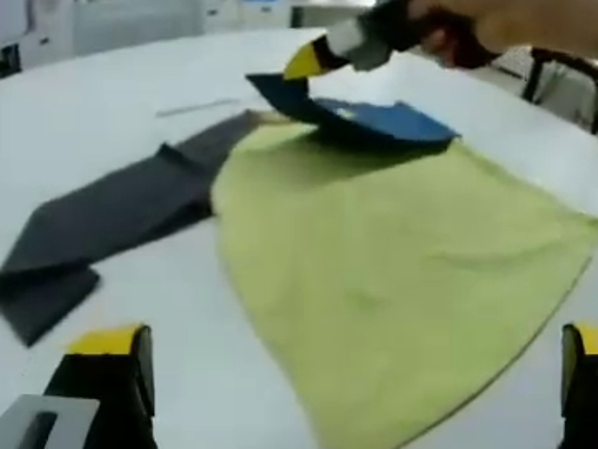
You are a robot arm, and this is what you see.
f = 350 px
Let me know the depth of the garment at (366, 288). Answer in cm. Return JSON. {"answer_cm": 24.6}
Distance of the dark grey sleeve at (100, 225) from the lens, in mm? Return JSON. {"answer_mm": 284}
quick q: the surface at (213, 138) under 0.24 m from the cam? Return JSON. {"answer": false}
